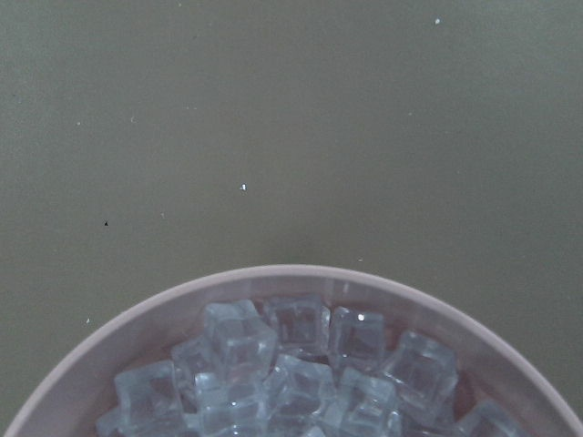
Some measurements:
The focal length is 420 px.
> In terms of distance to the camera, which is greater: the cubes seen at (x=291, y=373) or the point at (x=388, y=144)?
Farther: the point at (x=388, y=144)
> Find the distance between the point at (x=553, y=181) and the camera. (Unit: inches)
Approximately 9.1 inches.
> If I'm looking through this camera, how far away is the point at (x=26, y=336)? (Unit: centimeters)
23.4 centimeters from the camera.
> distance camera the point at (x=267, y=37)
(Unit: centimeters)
I'd say 25.6 centimeters.
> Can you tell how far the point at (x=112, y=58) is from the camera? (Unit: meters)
Maybe 0.260 meters.
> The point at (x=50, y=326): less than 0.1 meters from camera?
No.
